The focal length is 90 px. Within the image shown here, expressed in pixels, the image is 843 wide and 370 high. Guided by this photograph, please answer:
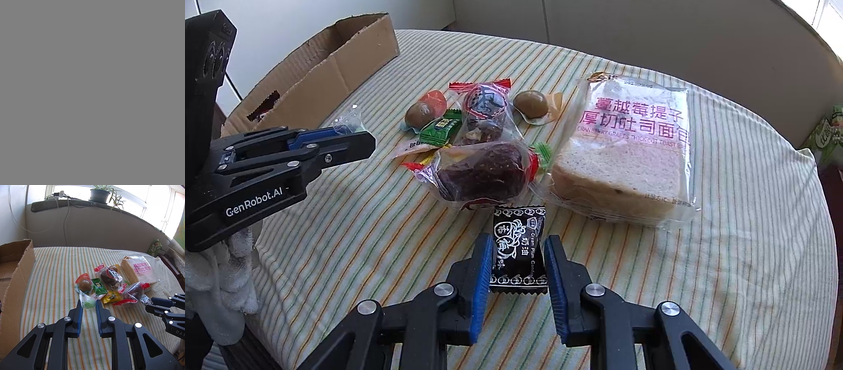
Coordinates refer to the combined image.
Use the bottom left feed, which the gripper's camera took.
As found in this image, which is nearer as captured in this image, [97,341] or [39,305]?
[97,341]

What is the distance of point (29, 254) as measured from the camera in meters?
0.155

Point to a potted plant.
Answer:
[99, 195]

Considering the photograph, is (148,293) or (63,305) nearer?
(63,305)

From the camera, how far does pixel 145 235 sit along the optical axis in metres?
0.675

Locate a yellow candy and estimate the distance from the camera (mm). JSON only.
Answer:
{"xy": [111, 297], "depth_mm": 168}

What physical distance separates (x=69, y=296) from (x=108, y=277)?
3.50 inches

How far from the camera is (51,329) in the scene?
61 millimetres

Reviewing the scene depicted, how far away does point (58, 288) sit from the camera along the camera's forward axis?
167 mm

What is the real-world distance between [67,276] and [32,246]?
0.119 metres

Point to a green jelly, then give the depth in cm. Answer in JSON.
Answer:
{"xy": [87, 303], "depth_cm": 10.8}

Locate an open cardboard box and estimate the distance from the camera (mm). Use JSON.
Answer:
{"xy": [18, 276], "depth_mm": 108}

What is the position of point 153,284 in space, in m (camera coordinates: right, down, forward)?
(0.168, 0.019, 0.198)

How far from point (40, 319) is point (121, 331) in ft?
0.414

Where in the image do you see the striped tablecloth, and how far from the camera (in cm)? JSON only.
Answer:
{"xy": [54, 276], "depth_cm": 18.5}

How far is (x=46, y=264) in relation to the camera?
20.6 cm

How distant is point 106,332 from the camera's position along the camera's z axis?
0.218 feet

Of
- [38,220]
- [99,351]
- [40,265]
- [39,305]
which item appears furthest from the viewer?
[38,220]

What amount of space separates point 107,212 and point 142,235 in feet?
1.365

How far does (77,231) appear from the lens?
54.4cm

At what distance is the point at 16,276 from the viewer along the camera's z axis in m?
0.099

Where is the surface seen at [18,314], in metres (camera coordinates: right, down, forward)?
(-0.122, 0.061, 0.097)
